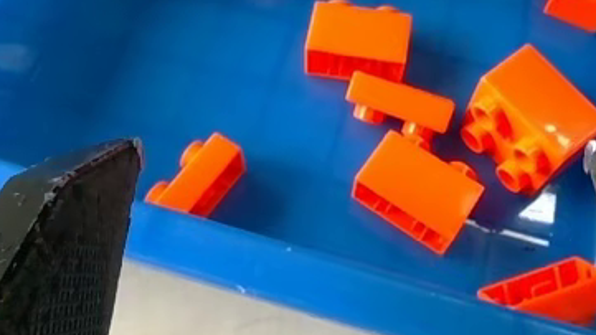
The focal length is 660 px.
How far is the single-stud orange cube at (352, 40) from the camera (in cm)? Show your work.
Actual size ≈ 3.0 cm
Opposite edges: (307, 33), (408, 50)
Size in pixels = sqrt((408 - 307)^2 + (50 - 33)^2) = 102 px
Distance from the camera = focal length * actual size / size in pixels = 660 * 3.0 / 102 = 19.4 cm
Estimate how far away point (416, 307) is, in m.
0.123
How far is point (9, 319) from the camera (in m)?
0.062
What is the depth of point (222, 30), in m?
0.210
